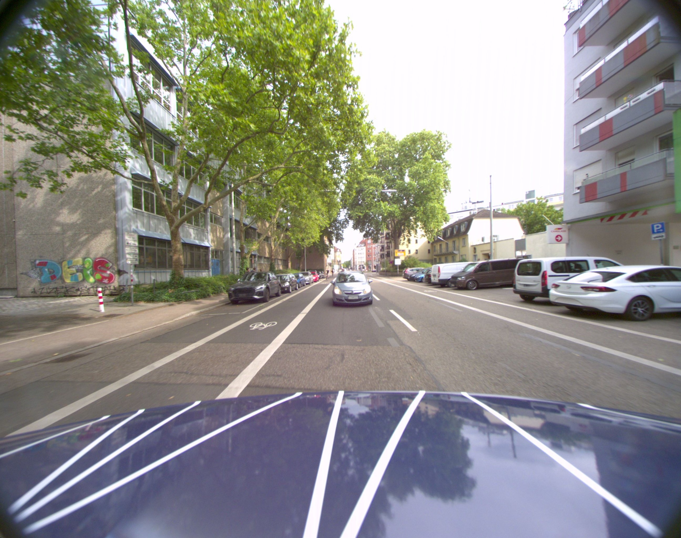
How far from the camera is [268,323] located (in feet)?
26.1

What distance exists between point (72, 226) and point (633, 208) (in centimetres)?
2977

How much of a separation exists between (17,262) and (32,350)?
48.0 ft

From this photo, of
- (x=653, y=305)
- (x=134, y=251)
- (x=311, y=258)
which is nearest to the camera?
(x=653, y=305)

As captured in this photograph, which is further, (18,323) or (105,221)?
(105,221)

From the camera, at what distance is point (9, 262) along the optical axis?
14152 millimetres

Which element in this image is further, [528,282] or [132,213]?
[132,213]

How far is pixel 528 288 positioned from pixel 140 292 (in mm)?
18864

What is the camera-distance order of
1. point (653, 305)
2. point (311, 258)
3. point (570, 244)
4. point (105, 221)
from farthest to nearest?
point (311, 258)
point (570, 244)
point (105, 221)
point (653, 305)

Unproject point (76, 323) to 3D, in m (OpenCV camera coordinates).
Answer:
(-9.01, 1.77, 8.13)

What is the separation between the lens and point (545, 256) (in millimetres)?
28184

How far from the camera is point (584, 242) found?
15.2m

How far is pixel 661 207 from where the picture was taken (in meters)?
10.5

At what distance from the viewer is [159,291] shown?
13.2 meters

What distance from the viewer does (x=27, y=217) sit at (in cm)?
1407

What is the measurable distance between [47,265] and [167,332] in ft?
45.3

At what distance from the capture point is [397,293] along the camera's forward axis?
51.2 feet

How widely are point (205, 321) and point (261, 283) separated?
4.16 m

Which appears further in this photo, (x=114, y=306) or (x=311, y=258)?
(x=311, y=258)

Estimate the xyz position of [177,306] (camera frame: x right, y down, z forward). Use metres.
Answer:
(-7.88, 1.66, 11.47)

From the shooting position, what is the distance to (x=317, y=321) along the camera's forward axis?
25.2 feet

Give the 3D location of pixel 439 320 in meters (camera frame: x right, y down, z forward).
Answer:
(3.04, 1.50, 7.45)

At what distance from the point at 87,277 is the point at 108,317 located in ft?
27.1
